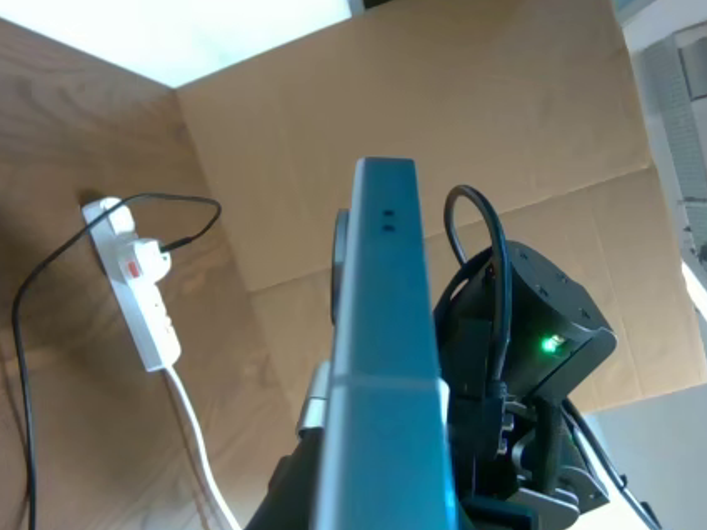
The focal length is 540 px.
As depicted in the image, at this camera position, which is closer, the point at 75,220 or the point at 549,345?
the point at 549,345

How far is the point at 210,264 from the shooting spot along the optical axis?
3.054 feet

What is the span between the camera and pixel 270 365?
1.07 m

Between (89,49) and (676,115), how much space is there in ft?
11.08

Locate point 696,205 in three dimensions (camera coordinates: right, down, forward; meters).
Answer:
(2.060, -0.355, 3.224)

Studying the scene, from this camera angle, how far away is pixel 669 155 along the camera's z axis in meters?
3.35

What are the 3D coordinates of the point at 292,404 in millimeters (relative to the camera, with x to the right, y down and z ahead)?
(-125, 287, 1115)

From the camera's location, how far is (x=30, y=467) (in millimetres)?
428

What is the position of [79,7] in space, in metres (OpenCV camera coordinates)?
(-0.311, -0.292, 0.613)

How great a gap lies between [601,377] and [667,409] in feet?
10.29

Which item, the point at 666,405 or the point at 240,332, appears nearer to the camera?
the point at 240,332

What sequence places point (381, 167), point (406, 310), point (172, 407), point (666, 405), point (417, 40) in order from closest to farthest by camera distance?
point (406, 310)
point (381, 167)
point (172, 407)
point (417, 40)
point (666, 405)

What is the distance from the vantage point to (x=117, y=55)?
0.78 meters

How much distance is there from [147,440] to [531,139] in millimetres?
765

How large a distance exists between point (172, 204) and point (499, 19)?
0.62m

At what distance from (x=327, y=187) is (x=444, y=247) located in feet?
0.80

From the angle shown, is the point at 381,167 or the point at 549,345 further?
the point at 549,345

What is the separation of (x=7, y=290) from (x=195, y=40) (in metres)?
0.52

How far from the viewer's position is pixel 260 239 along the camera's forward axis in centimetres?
105.3

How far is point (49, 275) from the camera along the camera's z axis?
520 mm

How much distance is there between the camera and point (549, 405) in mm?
271

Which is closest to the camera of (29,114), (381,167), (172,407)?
(381,167)

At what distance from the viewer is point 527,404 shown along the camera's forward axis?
10.48 inches
